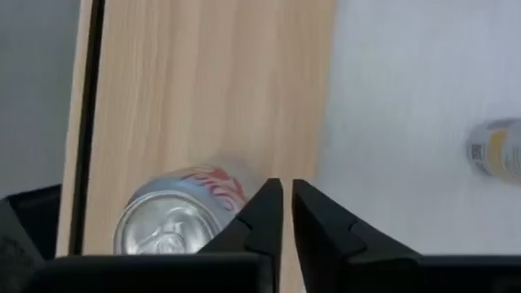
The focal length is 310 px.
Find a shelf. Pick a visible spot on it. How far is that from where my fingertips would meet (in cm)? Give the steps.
Where the fingertips would meet: pixel (286, 192), depth ≈ 11.0 cm
Shelf: pixel (207, 78), depth ≈ 25.6 cm
Ahead = object depth - fingertip depth = 25.6 - 11.0 = 14.6 cm
Right of the fingertips ≈ -5.2 cm
Down from the fingertips ≈ -6.9 cm
Straight-line distance = √(ahead² + right² + down²) = √(14.6² + (-5.2)² + (-6.9)²) = 17.0 cm
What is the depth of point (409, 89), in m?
0.314
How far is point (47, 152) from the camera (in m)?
1.164
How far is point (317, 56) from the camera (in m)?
0.243
